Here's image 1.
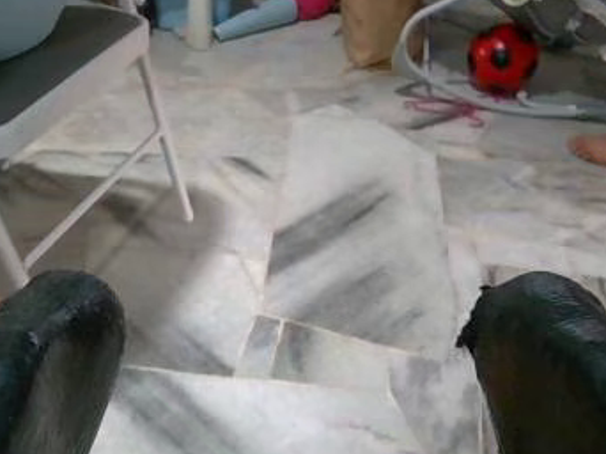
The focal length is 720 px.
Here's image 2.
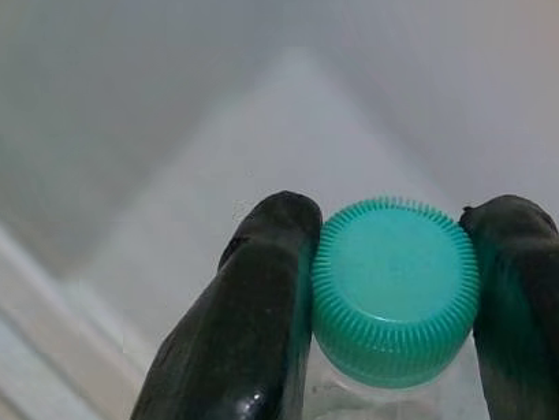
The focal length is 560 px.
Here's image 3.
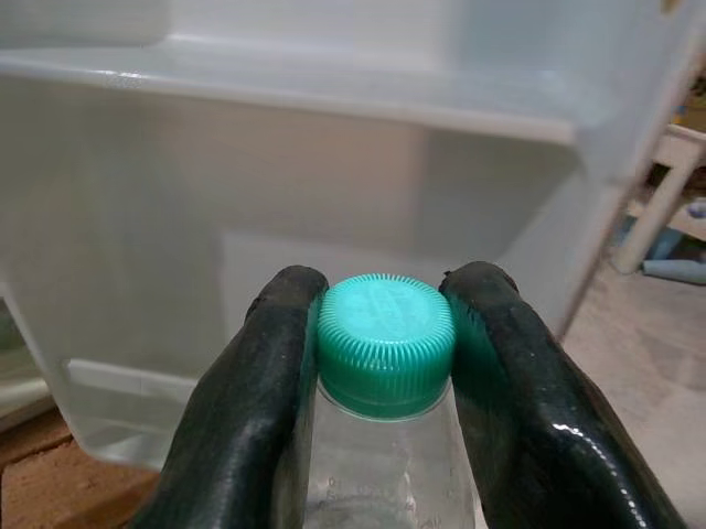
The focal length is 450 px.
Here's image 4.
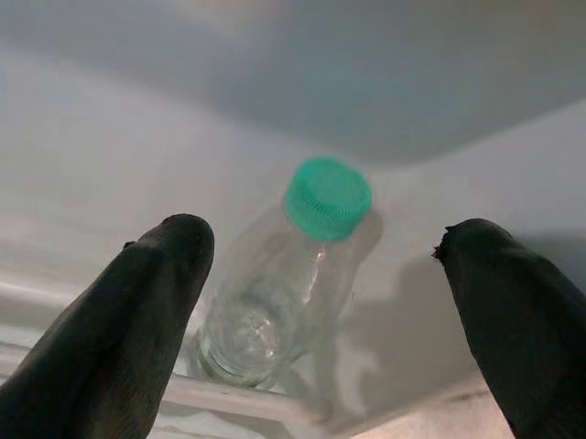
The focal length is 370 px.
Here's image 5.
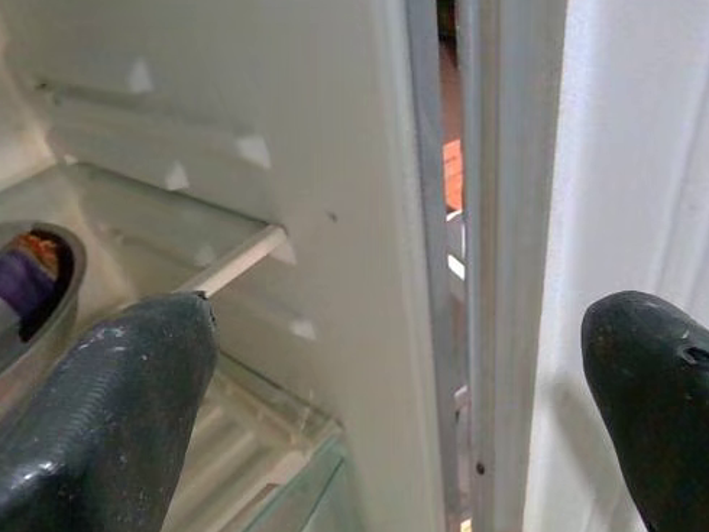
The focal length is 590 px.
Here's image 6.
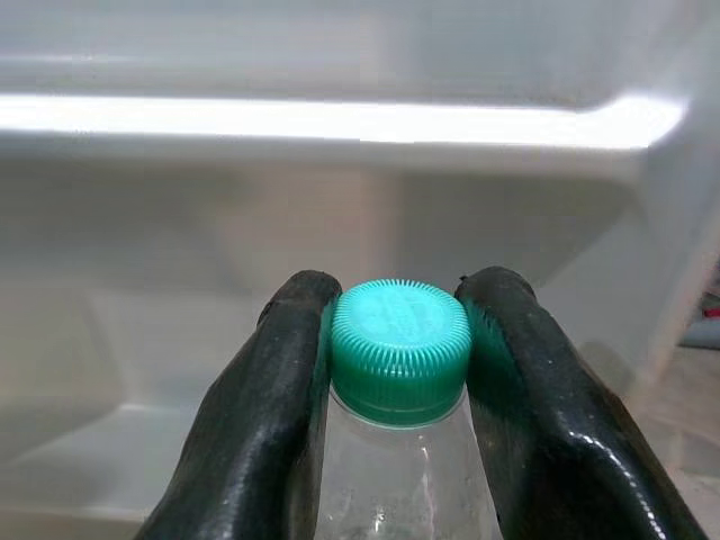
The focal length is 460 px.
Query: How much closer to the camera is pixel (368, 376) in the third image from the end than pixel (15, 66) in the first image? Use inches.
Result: 30.8in.
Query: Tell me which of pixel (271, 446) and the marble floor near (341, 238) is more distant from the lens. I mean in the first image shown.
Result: The marble floor near (341, 238).
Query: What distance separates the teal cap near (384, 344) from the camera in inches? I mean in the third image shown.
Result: Approx. 3.1in.
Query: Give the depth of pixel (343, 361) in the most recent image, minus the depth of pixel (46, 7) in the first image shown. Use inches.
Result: -33.9in.
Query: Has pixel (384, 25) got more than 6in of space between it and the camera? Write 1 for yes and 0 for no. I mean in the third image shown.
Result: 1
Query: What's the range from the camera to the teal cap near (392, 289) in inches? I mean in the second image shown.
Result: Approx. 3.3in.
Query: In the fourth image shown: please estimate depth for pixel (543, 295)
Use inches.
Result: Approx. 2.7in.
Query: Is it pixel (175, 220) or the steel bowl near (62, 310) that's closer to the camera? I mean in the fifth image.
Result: The steel bowl near (62, 310).
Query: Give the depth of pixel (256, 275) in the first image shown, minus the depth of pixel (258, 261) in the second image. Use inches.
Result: 46.5in.
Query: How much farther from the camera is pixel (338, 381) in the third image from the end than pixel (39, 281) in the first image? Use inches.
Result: 3.0in.
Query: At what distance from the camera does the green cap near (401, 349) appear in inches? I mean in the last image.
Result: Approx. 3.1in.
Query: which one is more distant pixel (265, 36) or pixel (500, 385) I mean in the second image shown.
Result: Pixel (265, 36).
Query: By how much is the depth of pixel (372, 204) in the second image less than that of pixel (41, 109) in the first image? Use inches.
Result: 31.4in.
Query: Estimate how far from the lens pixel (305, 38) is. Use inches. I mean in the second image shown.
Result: Approx. 7.6in.
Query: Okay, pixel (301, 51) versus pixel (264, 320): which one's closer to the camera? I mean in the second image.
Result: Pixel (264, 320).
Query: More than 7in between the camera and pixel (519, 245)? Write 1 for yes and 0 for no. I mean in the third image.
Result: 1
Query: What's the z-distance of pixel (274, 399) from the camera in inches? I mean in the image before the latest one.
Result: Approx. 18.3in.
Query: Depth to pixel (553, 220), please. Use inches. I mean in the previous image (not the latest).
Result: Approx. 9.2in.
